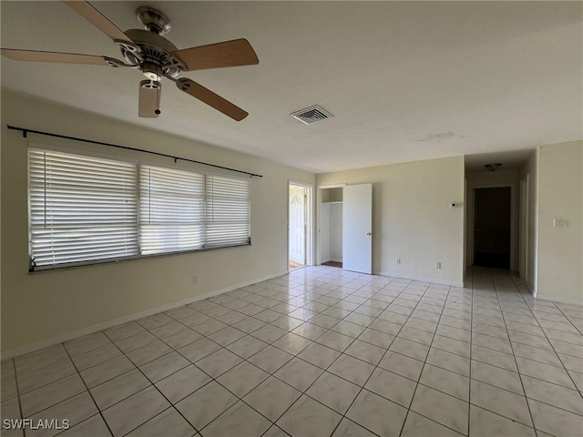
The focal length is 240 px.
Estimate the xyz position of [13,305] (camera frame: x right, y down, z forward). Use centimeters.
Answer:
(-261, 82, 223)

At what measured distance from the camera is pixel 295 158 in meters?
4.68

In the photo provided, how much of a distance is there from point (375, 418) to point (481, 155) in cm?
467

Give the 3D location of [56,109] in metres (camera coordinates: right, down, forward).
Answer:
(-2.45, -1.13, 2.47)

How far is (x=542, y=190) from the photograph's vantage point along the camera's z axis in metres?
3.71

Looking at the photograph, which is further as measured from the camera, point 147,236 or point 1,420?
point 147,236

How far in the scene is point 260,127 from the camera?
2.99 metres

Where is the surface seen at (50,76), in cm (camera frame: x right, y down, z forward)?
(-198, -117, 195)

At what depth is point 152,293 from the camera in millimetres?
3199

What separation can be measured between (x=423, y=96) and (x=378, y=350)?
2469 mm

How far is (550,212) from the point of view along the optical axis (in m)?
3.66

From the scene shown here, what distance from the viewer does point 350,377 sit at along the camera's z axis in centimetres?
198

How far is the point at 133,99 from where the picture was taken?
2328 mm

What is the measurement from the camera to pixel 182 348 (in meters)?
2.41

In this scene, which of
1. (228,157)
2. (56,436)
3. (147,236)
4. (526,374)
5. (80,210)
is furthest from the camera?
(228,157)

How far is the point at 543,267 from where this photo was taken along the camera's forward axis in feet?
12.2

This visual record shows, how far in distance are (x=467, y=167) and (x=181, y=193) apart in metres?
6.01

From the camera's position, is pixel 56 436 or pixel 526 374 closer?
pixel 56 436

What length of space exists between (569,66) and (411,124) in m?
1.26

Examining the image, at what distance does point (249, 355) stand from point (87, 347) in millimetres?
1667

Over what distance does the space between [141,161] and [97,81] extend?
119cm

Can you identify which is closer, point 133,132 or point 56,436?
point 56,436

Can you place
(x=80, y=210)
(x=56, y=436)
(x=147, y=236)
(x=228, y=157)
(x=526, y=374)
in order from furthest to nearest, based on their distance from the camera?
(x=228, y=157) → (x=147, y=236) → (x=80, y=210) → (x=526, y=374) → (x=56, y=436)
